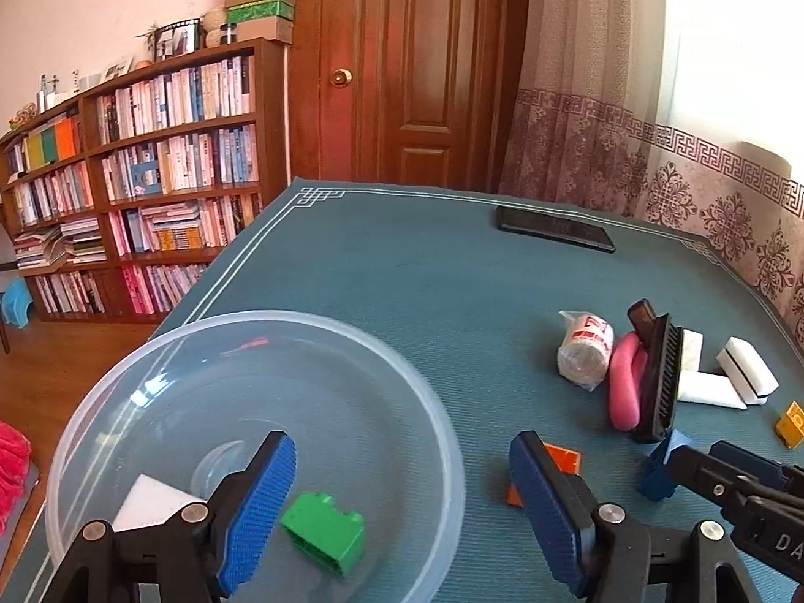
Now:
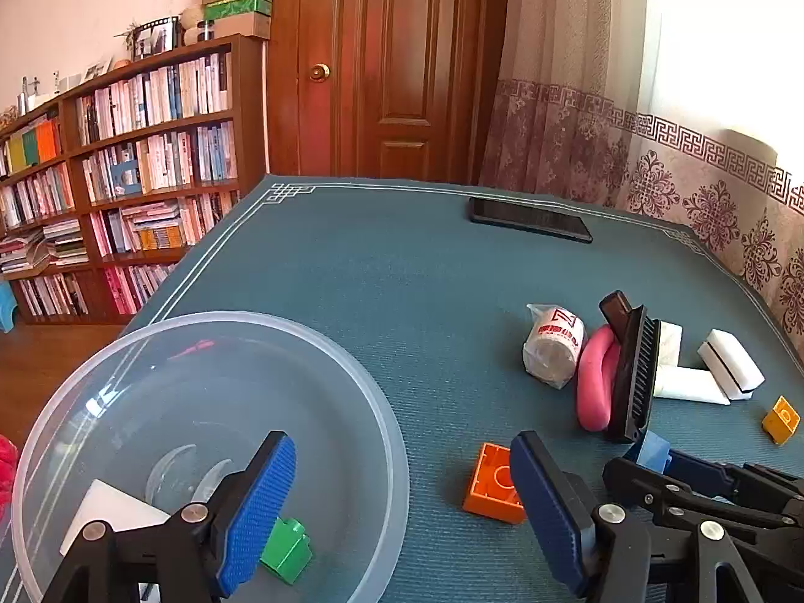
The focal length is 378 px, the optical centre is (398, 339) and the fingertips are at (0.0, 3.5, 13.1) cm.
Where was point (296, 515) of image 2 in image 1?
[352, 507]
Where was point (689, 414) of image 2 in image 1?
[709, 417]
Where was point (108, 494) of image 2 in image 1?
[156, 486]
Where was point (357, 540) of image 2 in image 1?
[411, 531]
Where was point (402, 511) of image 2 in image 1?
[458, 504]
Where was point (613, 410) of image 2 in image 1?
[641, 411]
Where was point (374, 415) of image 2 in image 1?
[426, 412]
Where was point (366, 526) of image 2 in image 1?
[420, 517]
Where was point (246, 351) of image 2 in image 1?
[293, 349]
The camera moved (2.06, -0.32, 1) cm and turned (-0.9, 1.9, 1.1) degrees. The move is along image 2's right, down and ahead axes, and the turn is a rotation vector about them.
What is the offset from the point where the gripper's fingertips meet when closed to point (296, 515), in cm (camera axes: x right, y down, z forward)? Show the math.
Same point in image 1: (352, 507)
Lens distortion: too large to triangulate
Depth ≈ 16.8 cm
Right of the camera ≈ -5.1 cm
Down from the camera ≈ 8.8 cm
Offset = (right, down, depth) - fingertips = (-5.1, 8.8, 16.8) - (0.0, 3.5, 13.1) = (-5.1, 5.3, 3.7) cm
Between the fingers? no
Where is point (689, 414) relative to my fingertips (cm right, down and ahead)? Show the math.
Same point in image 1: (709, 417)
Lens distortion: too large to triangulate
Depth ≈ 22.1 cm
Right of the camera ≈ 22.2 cm
Down from the camera ≈ 5.8 cm
Offset = (right, down, depth) - fingertips = (22.2, 5.8, 22.1) - (0.0, 3.5, 13.1) = (22.2, 2.3, 9.0) cm
Between the fingers? no
